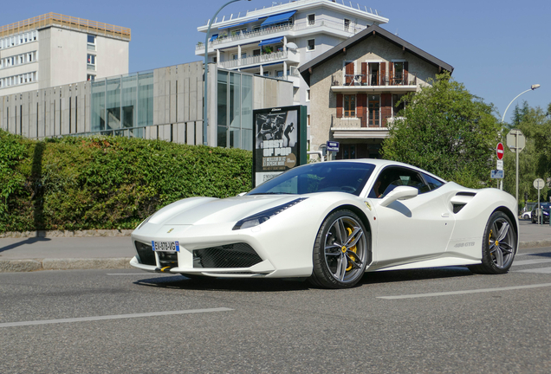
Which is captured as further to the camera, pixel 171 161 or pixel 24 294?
pixel 171 161

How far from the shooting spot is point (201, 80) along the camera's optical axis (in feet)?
108

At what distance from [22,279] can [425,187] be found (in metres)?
4.79

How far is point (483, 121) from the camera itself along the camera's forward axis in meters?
35.1

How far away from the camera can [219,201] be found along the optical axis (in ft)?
20.9

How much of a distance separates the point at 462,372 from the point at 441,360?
22 cm

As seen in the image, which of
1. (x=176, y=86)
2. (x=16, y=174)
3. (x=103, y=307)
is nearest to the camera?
(x=103, y=307)

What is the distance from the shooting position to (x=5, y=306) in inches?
192

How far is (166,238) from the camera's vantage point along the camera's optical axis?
5645 millimetres

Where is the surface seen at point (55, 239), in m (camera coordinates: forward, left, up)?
(12.99, 4.59, -1.10)

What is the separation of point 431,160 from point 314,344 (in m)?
28.7

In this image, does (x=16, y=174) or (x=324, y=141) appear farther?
(x=324, y=141)

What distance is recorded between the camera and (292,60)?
242ft

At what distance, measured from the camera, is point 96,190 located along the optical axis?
13945mm

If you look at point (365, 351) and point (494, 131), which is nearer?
point (365, 351)

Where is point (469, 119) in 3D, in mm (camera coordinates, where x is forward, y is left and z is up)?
(36125, -11313, 3956)

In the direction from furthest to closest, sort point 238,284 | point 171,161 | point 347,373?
point 171,161 > point 238,284 > point 347,373

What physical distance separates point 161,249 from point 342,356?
9.31 ft

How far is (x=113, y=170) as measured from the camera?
1408cm

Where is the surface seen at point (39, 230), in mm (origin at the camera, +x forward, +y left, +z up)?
(13391, 5090, -943)

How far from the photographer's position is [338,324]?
4.10m

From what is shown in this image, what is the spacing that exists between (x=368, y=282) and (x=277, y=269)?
152 centimetres

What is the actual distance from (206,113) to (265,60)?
46.5 metres
